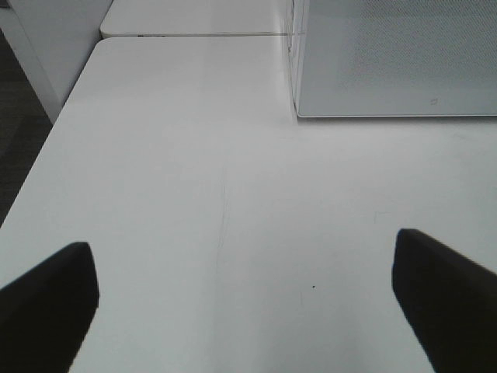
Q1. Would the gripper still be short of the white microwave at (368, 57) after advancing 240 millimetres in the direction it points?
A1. yes

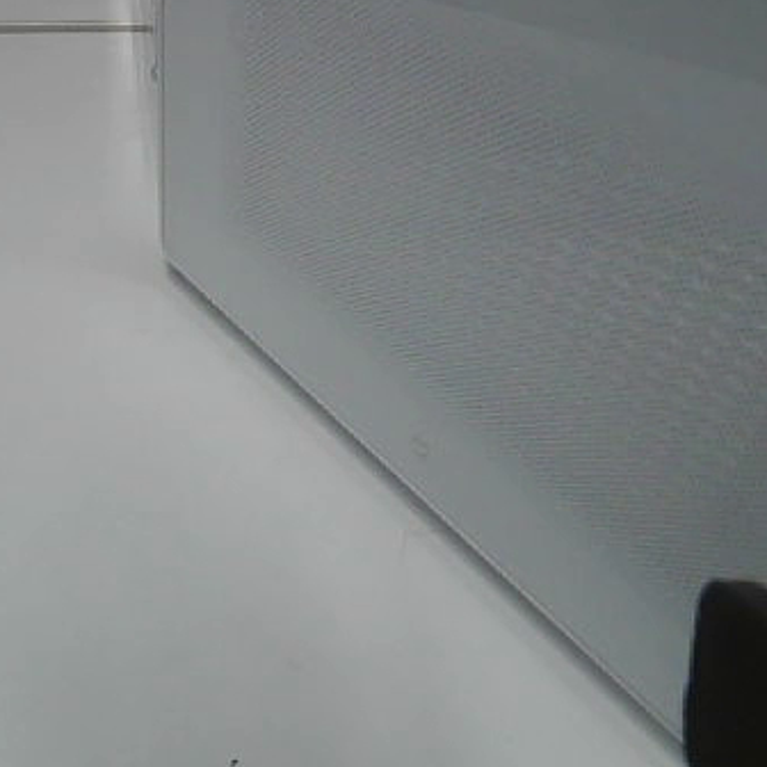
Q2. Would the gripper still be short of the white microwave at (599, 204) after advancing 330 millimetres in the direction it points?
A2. no

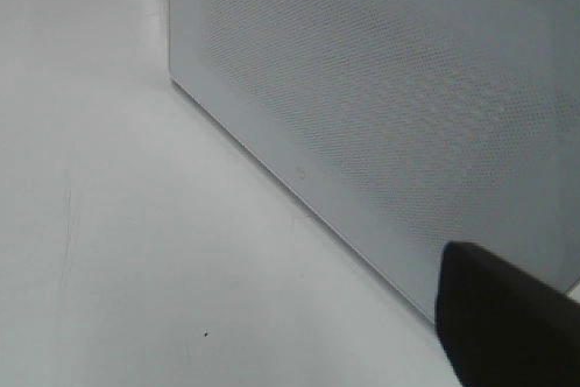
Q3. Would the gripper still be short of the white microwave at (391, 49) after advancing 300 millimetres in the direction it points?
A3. no

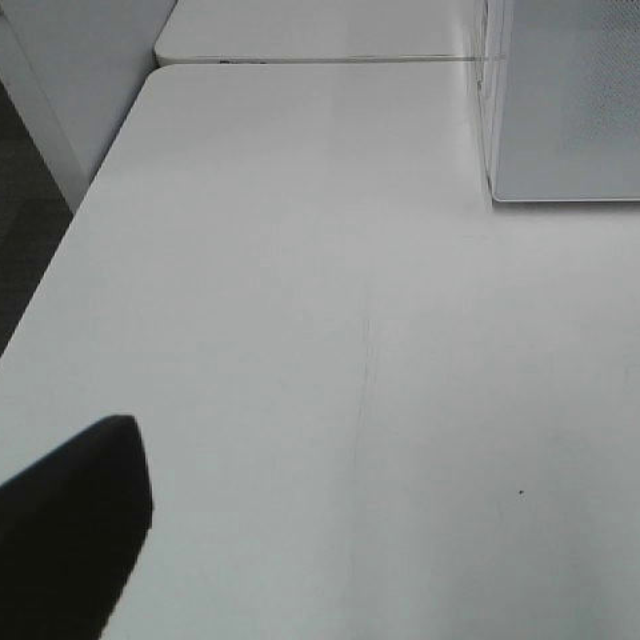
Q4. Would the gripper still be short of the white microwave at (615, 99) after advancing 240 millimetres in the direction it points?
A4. yes

